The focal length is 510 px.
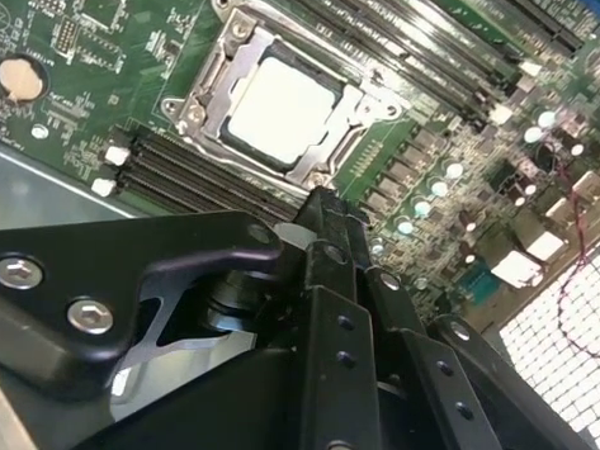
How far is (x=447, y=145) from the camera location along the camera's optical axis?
0.262m

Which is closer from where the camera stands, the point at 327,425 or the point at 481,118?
the point at 327,425

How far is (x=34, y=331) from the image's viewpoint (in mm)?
63

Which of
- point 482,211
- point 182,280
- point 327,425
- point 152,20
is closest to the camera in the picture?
point 327,425

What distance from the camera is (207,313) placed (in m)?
0.105

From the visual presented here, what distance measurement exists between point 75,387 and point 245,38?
19.4 centimetres

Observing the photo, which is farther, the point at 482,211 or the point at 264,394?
the point at 482,211

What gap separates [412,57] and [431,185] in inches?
2.61

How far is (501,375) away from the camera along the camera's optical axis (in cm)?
10.5

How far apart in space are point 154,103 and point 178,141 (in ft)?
0.073

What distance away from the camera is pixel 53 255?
7.6 centimetres

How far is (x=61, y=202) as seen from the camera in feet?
0.834

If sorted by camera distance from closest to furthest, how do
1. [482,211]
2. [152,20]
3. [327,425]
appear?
1. [327,425]
2. [152,20]
3. [482,211]

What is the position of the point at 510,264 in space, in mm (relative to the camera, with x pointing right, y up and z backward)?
(112, -21, -266)

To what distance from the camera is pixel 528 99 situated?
249 mm

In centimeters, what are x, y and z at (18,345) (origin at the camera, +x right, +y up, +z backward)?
(-3.7, -1.6, -6.4)

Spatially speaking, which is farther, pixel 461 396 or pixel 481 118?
pixel 481 118

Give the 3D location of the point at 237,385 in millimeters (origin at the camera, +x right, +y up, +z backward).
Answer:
(-9, -24, -75)

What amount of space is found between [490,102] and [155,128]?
6.41 inches

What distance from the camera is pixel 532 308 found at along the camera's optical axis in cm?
26.7

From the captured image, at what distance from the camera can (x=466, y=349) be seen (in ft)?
0.358

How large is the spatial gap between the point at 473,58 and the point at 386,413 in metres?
0.198
